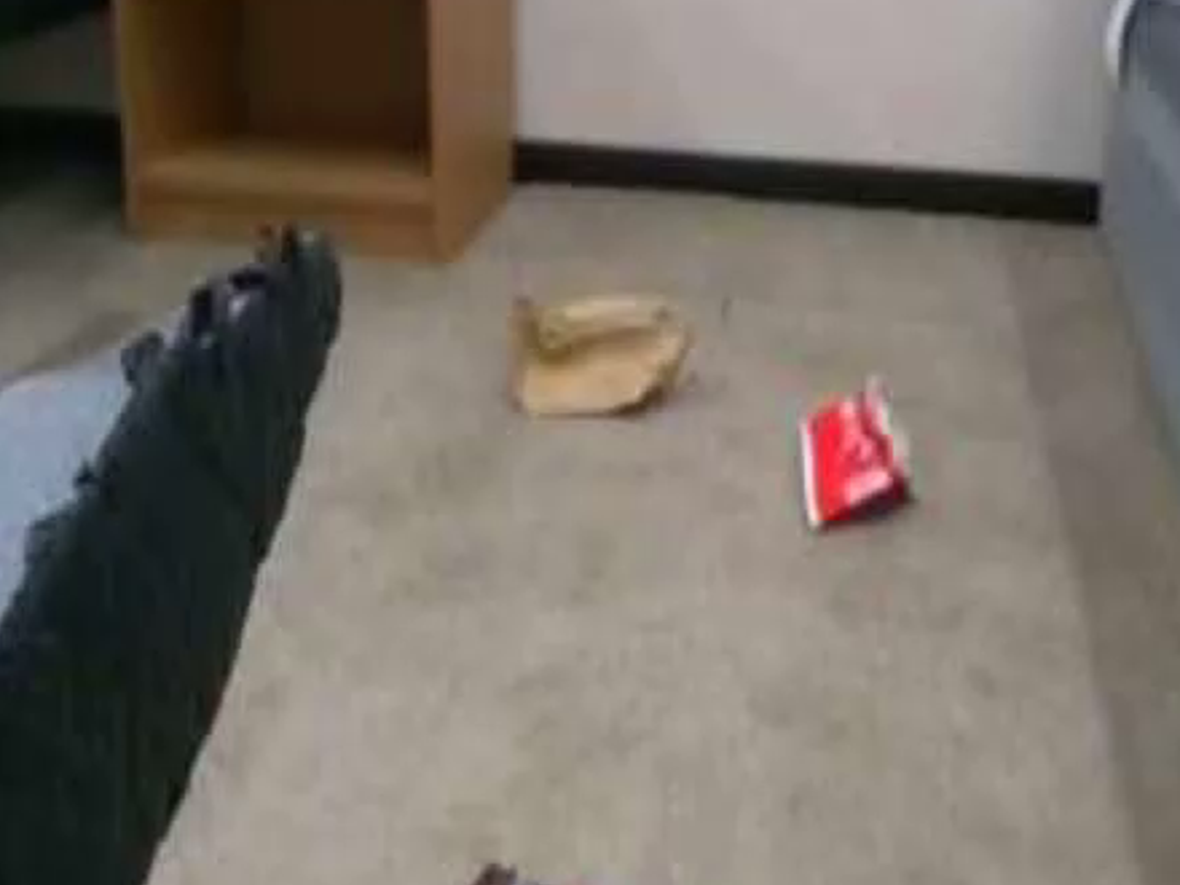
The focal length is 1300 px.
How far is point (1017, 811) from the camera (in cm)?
79.8
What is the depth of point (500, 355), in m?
1.345
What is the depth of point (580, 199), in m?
1.791
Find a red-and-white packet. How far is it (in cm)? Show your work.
Location: (848, 441)
Edge pixels: (803, 467), (904, 439)
Size in pixels = sqrt((904 - 803)**2 + (467 - 439)**2) = 105 px
Physical size ~ 9.4 cm
Depth = focal length * physical size / size in pixels = 1300 * 9.4 / 105 = 116.4 cm
